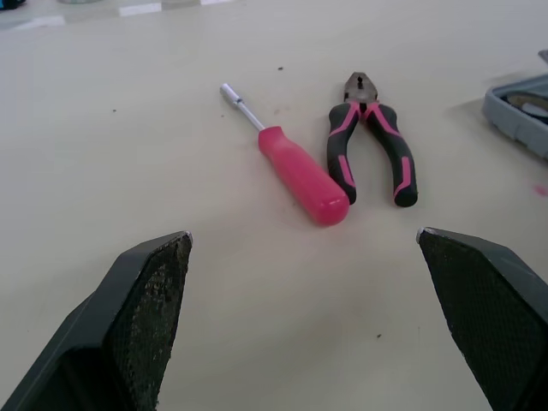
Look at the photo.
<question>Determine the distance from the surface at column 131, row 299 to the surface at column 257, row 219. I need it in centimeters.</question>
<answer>11.8 centimeters</answer>
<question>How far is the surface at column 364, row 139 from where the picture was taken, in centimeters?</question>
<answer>23.8 centimeters</answer>
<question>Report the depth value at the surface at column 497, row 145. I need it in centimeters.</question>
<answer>22.8 centimeters</answer>
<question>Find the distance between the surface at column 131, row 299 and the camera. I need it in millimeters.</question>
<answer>63 millimeters</answer>
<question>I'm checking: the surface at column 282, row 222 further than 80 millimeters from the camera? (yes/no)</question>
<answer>yes</answer>
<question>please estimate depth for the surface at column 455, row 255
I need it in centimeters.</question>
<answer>8.3 centimeters</answer>
